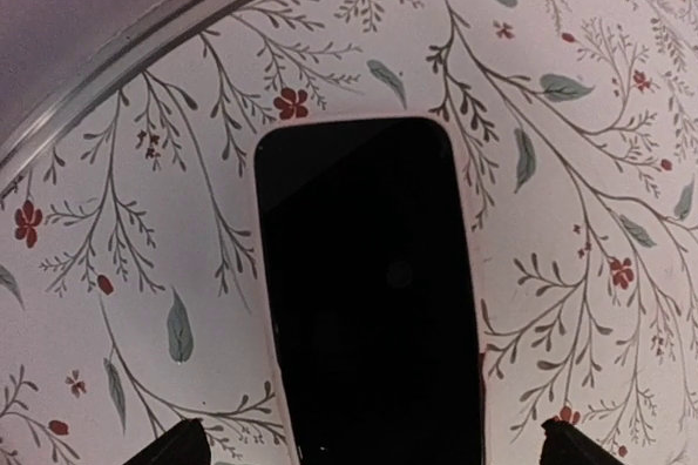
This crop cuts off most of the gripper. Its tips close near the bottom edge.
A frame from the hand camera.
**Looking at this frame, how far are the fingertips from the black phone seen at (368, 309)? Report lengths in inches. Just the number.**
2.0

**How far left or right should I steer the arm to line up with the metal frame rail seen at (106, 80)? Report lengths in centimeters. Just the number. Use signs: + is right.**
-11.2

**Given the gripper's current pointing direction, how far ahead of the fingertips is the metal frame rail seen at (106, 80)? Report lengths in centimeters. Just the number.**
8.6

